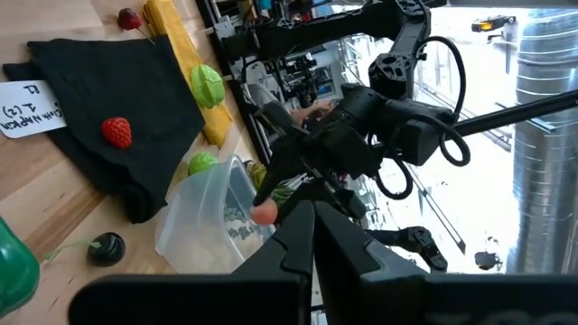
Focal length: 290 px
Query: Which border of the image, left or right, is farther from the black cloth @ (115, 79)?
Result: right
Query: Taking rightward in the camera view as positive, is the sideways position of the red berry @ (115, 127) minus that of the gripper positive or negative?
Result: negative
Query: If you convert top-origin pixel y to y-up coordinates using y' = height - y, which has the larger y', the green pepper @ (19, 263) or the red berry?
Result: the red berry
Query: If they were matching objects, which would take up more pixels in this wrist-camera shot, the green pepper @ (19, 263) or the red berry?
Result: the green pepper
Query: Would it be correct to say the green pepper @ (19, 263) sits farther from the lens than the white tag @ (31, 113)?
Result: no
